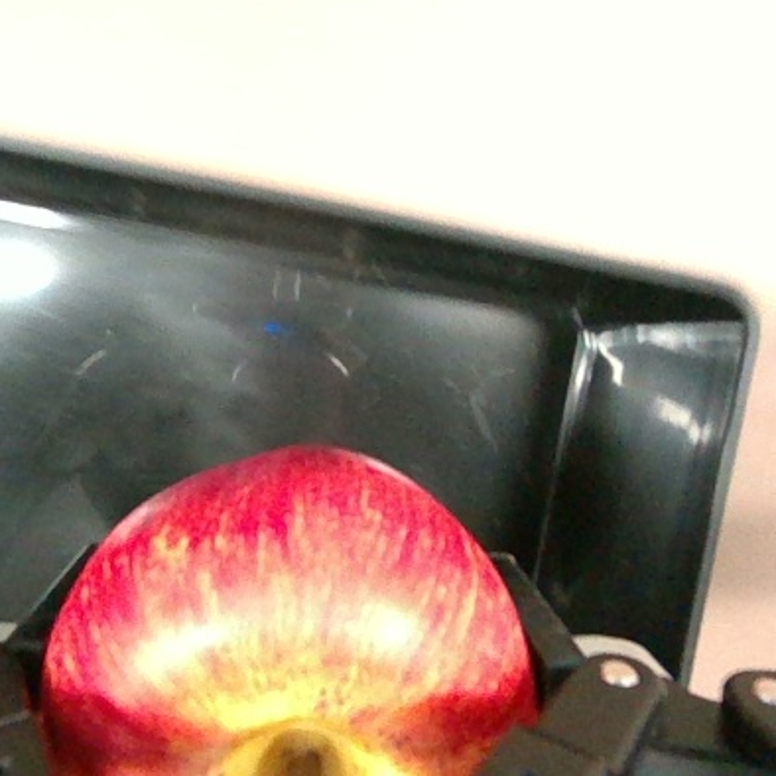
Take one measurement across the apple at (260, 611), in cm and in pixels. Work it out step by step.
True size ≈ 6.6 cm
Endpoints: (62, 611), (515, 611)
Apparent size = 515 - 62 = 453 px
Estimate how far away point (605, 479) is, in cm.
26.6
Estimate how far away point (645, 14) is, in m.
0.297
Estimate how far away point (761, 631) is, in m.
0.305
